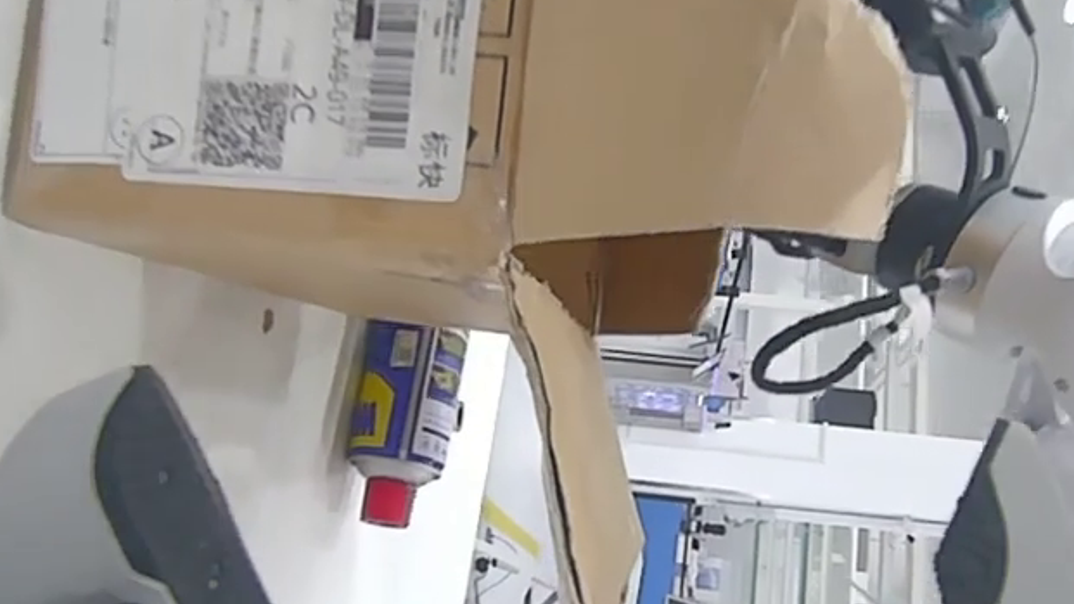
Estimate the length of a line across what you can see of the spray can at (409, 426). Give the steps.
Physical size: about 6.8 cm
Edge pixels: (352, 418), (453, 433)
Size in pixels = sqrt((453 - 352)^2 + (433 - 418)^2) = 102 px
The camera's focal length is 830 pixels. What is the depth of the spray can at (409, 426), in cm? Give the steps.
Depth = focal length * physical size / size in pixels = 830 * 6.8 / 102 = 55.3 cm
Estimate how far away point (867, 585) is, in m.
6.516
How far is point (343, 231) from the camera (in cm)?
23.1
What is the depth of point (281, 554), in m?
0.478
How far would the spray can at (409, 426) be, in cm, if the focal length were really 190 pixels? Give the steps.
Depth = focal length * physical size / size in pixels = 190 * 6.8 / 102 = 12.7 cm
